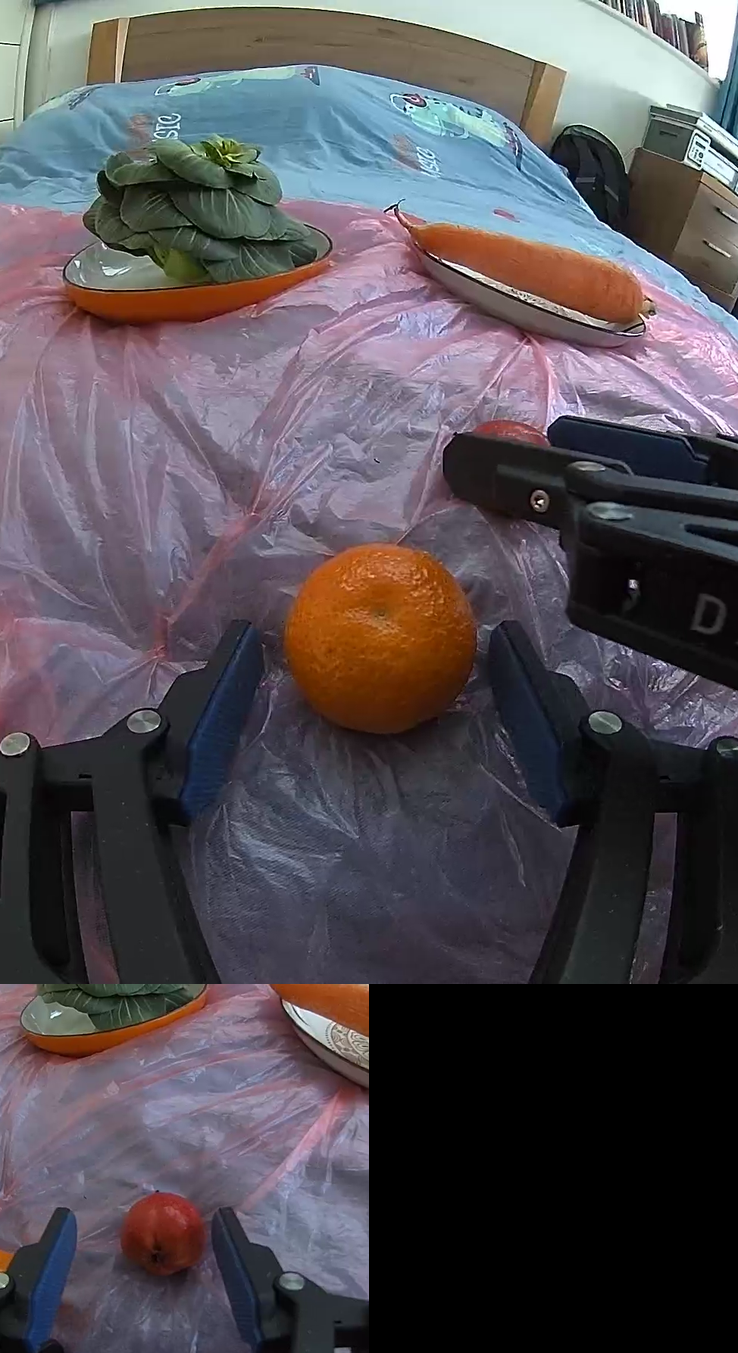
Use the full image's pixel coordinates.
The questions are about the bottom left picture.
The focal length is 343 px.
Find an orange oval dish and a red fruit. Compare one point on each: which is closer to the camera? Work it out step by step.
Orange oval dish: pixel (65, 1042), depth ~ 24.3 cm
Red fruit: pixel (162, 1240), depth ~ 11.9 cm
Compare the depths: 11.9 < 24.3
Closer: red fruit
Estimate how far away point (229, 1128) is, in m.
0.171
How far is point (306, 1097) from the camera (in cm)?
17.9
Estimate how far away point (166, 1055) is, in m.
0.213
